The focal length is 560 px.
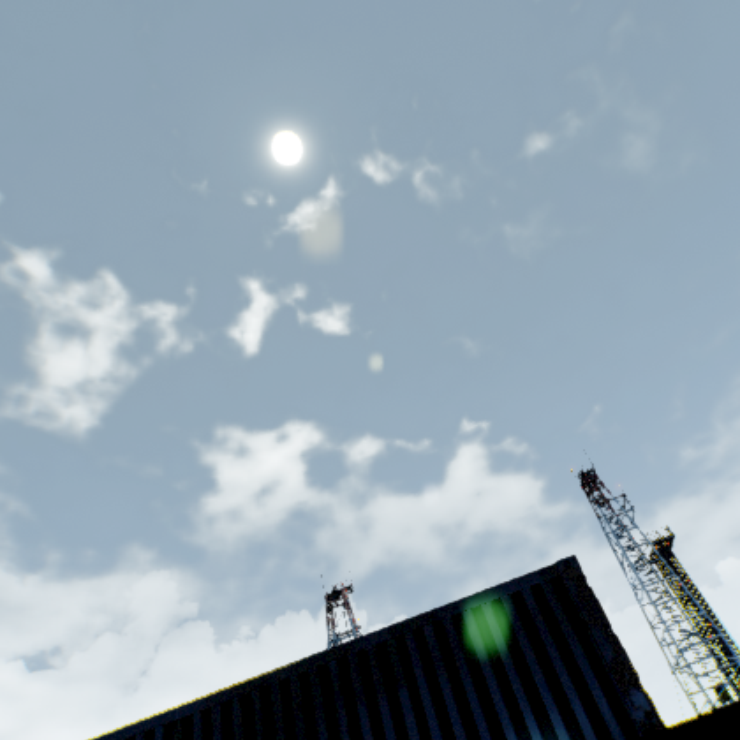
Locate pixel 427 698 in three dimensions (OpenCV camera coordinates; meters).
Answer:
(0.79, 4.55, 6.92)

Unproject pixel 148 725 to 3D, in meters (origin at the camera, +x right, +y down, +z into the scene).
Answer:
(-3.19, 5.41, 7.83)

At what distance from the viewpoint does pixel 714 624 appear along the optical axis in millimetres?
43752

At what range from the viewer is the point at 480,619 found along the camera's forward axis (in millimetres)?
7473

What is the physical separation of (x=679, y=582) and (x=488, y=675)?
168 ft

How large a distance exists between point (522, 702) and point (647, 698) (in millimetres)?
1482

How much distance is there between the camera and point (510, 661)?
693 cm

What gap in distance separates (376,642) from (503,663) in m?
1.82

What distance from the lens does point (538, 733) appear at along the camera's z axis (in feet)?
20.5

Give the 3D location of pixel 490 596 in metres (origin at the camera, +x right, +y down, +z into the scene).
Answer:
(1.76, 3.47, 7.62)

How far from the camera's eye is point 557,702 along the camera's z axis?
6.43 metres

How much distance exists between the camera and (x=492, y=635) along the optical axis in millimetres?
7254

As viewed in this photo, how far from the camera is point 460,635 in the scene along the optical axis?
7393 mm

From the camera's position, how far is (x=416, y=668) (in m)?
7.24

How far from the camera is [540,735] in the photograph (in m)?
6.22
